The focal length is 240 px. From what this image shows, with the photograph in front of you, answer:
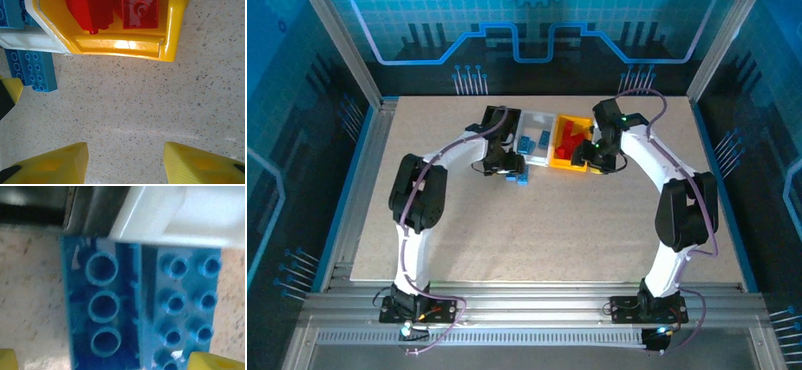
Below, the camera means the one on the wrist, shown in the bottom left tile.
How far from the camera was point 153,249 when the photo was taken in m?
0.104

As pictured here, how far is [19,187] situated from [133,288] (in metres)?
0.057

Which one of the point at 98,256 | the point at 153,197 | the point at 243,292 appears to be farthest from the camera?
the point at 243,292

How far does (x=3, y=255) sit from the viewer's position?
102mm

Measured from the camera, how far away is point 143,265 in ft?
0.364

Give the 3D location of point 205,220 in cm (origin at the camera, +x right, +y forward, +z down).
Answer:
(2.7, 8.3, -1.9)

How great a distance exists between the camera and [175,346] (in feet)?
0.377

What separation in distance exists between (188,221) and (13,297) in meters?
0.082

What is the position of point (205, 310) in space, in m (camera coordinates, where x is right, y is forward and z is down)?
(0.037, 0.111, 0.014)

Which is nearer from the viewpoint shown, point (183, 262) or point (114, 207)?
point (114, 207)

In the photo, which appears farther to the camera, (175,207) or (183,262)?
(183,262)

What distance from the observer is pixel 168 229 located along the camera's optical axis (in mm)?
82

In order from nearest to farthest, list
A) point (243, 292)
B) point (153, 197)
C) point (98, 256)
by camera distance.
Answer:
1. point (153, 197)
2. point (98, 256)
3. point (243, 292)

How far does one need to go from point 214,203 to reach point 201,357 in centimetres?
5.1

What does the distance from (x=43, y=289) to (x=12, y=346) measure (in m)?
0.033

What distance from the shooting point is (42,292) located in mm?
111

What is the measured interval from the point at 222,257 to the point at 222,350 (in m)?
0.058

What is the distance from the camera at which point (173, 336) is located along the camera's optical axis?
0.371ft

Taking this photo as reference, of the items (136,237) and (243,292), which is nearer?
(136,237)

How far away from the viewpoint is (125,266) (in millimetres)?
101

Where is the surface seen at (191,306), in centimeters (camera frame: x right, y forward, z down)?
(3.1, 11.3, 1.3)

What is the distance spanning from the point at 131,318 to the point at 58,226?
0.051m

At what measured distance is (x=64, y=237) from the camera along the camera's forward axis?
0.087m
